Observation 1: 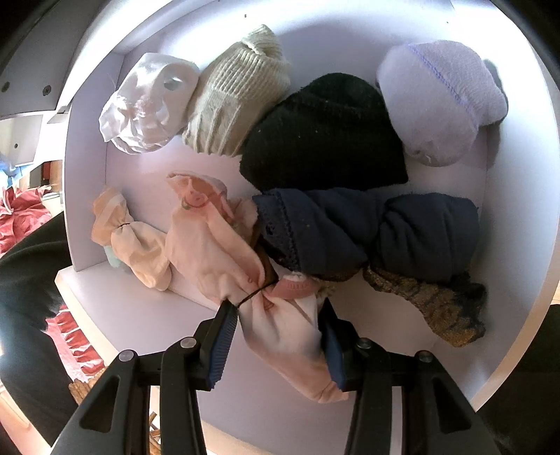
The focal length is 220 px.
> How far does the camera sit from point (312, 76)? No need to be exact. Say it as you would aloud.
Four inches
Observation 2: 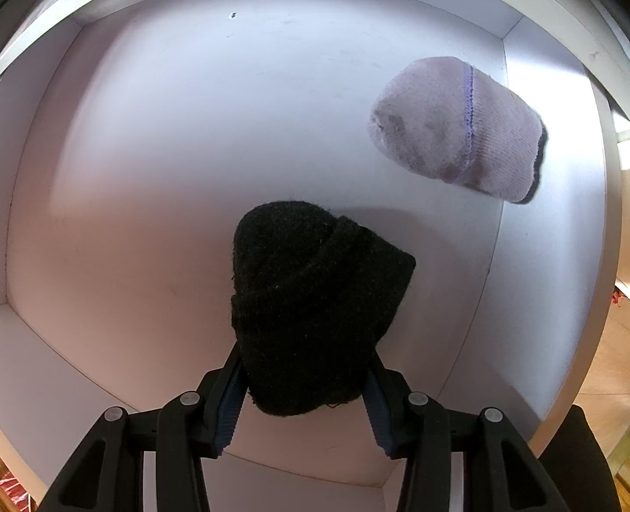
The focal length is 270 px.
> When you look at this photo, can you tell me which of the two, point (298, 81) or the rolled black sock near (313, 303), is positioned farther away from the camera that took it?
Point (298, 81)
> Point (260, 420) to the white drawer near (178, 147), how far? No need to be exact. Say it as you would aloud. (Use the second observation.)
Six inches
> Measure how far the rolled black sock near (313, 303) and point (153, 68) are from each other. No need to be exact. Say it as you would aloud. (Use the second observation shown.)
Seven inches
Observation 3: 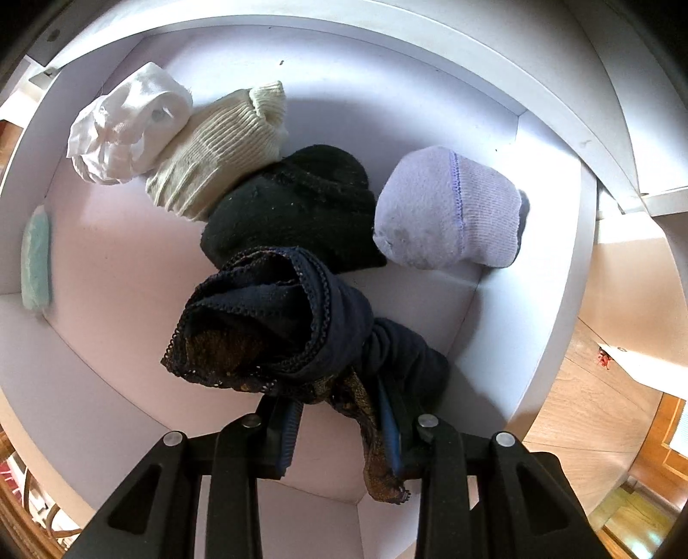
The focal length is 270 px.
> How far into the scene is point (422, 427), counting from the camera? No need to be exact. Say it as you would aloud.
Three inches
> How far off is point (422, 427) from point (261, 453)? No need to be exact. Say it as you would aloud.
Two inches
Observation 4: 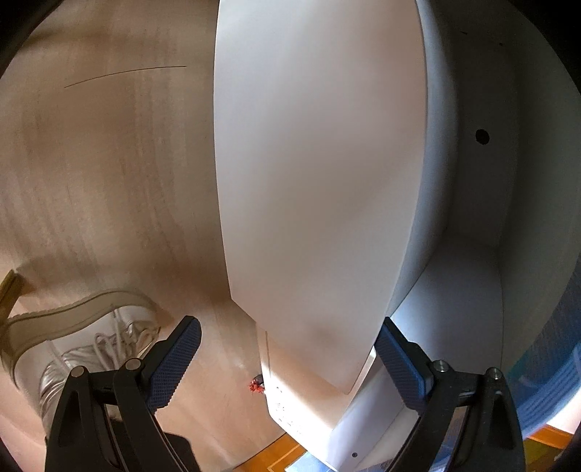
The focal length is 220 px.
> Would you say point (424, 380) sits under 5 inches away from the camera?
Yes
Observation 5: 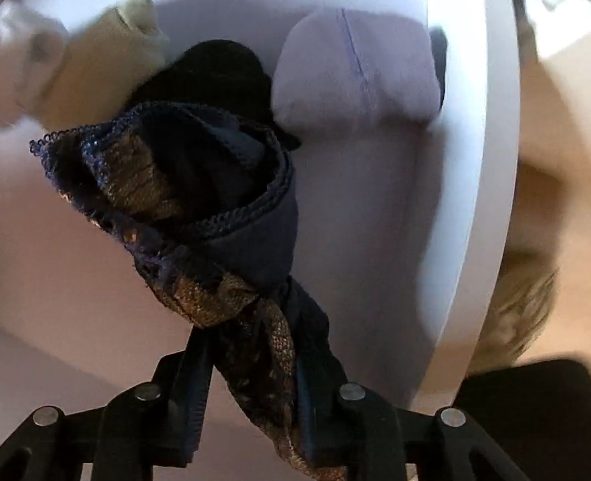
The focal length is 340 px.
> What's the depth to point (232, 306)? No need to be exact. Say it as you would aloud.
Three inches
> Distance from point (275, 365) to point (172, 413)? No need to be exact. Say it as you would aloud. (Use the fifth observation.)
One inch
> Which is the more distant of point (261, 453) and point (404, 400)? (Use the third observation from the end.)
Point (404, 400)
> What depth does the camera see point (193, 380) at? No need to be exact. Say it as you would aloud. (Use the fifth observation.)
Three inches
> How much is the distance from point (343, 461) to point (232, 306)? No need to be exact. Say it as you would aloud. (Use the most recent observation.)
Two inches
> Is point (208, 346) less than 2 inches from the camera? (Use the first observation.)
No
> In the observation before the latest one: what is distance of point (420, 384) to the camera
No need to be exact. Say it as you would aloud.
Two inches
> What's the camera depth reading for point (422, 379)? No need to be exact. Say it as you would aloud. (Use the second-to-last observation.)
Two inches
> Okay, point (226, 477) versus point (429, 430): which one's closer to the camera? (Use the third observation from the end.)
Point (226, 477)
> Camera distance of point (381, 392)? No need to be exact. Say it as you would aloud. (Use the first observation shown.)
Two inches
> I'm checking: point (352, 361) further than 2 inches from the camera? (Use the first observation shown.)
Yes
